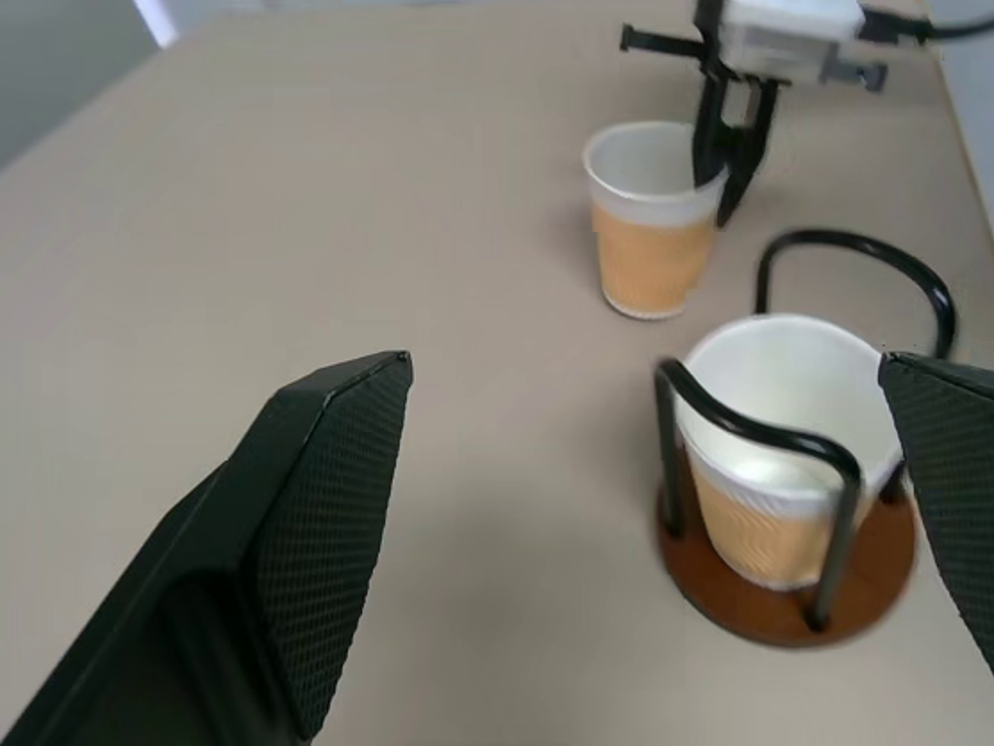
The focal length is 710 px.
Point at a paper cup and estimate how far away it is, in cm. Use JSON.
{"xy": [652, 220], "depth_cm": 33.3}
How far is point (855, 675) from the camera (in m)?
0.258
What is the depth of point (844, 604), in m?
0.268
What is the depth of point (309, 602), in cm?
6.9
